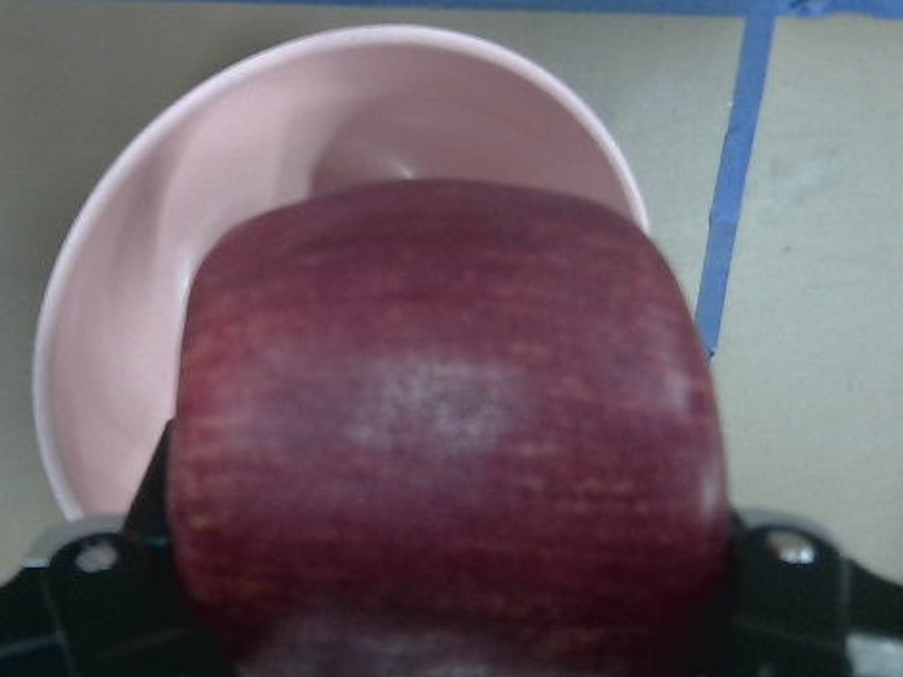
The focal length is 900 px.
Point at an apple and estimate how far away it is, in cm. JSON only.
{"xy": [444, 481], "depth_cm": 10.5}
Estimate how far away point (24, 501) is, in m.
0.209
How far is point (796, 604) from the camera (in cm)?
9.7
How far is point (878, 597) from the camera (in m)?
0.097
